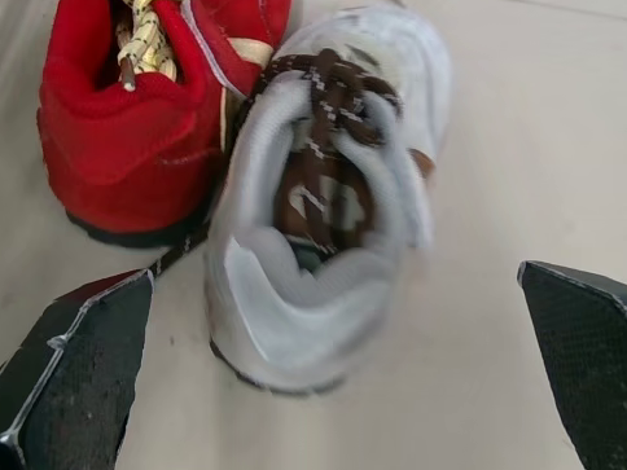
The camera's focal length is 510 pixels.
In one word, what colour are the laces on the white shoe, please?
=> Brown
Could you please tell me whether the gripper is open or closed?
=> It is open.
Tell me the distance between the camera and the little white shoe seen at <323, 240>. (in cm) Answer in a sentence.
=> The camera is separated from the little white shoe seen at <323, 240> by 13.9 cm.
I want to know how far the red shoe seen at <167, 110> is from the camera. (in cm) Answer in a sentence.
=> The camera's distance to the red shoe seen at <167, 110> comes out to 14.1 cm.
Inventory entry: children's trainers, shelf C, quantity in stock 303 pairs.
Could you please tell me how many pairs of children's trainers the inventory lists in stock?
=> The inventory lists 303 pairs of children's trainers in stock.
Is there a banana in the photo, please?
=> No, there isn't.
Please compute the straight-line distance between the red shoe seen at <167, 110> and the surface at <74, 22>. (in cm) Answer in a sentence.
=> A string stretched from the red shoe seen at <167, 110> to the surface at <74, 22> would measure 3.9 cm.
